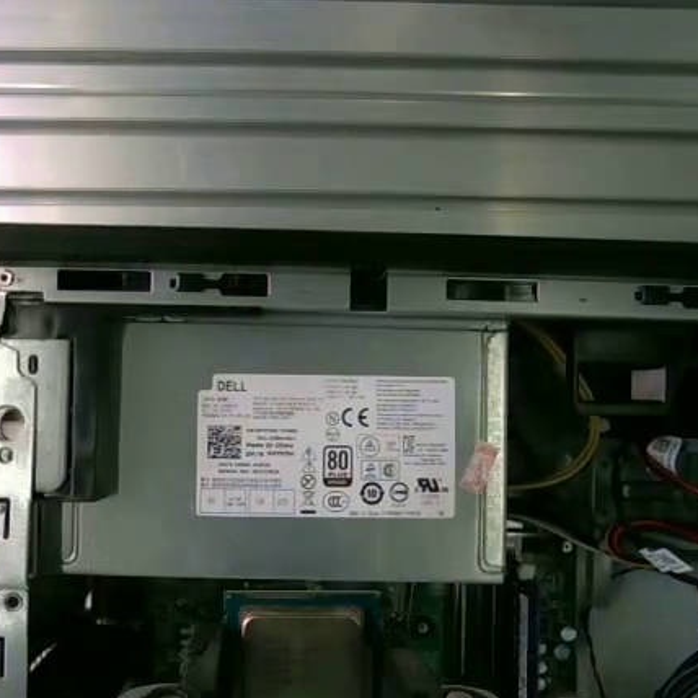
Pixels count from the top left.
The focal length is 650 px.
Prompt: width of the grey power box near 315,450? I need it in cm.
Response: 7.6

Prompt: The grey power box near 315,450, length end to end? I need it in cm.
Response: 11.5

